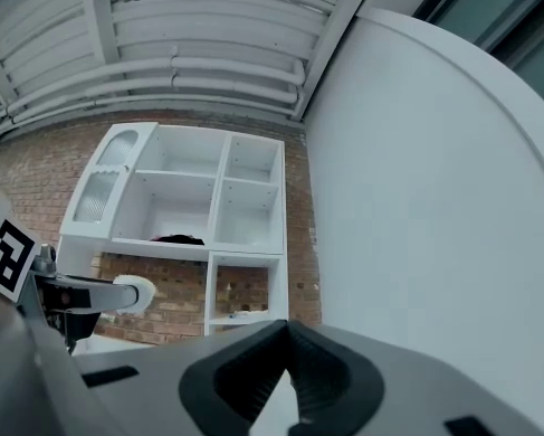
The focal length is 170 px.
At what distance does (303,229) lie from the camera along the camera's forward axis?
104.7 centimetres

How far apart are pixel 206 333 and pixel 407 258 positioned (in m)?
0.694

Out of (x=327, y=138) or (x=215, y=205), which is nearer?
(x=215, y=205)

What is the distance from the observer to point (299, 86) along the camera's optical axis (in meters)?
1.180

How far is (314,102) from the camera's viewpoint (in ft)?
4.419

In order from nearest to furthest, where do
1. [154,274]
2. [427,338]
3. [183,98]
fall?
[427,338] → [154,274] → [183,98]

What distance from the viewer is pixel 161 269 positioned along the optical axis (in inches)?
30.15

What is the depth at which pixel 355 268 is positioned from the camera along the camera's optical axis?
64.8 cm

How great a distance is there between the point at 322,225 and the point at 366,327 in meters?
0.614

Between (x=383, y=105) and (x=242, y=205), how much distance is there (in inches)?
32.64

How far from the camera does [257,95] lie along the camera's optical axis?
118.2 centimetres

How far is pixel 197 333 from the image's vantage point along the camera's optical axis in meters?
0.679

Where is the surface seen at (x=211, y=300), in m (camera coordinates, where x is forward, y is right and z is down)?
(0.564, -0.227, 0.298)

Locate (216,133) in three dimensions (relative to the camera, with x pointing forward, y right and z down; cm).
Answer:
(85.2, -30.0, -45.3)

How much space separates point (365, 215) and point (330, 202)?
309 mm

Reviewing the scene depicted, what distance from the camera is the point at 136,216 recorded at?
2.287 ft

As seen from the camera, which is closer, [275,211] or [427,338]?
[427,338]

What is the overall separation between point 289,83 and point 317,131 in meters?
0.422

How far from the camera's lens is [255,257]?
62.7 centimetres

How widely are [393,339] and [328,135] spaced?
1142 mm

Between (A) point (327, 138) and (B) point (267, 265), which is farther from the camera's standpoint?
(A) point (327, 138)

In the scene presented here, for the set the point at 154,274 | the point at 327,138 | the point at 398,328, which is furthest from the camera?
the point at 327,138

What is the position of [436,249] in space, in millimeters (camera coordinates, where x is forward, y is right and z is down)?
(335, 446, 76)
